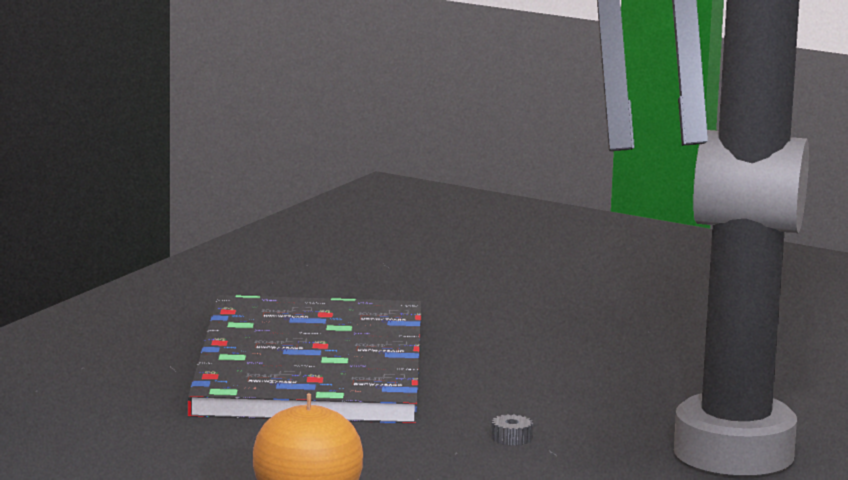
Where along the depth axis is the gear @ 511,430, counting from the camera?
(1) 6 ft (2) 3 ft
(1) 6 ft
What distance is the spot at pixel 386,357 from the camera at?
(1) 22 ft (2) 6 ft (3) 12 ft (4) 3 ft
(2) 6 ft
Has the book @ 309,356 got more than 10 ft of space between it and the camera?
(1) Yes (2) No
(2) No
Is the spot at pixel 784,263 or is the spot at pixel 218,222 the farther one from the camera?
(1) the spot at pixel 218,222 (2) the spot at pixel 784,263
(1) the spot at pixel 218,222
Camera-to-spot at pixel 837,304 range?
(1) 7 ft (2) 2 ft (3) 4 ft
(1) 7 ft
Range to the spot at pixel 207,400?
(1) 4 ft (2) 9 ft (3) 6 ft (4) 2 ft
(3) 6 ft
How distant is the spot at pixel 207,400 from the spot at pixel 784,263?
(1) 3 ft (2) 2 ft
(2) 2 ft
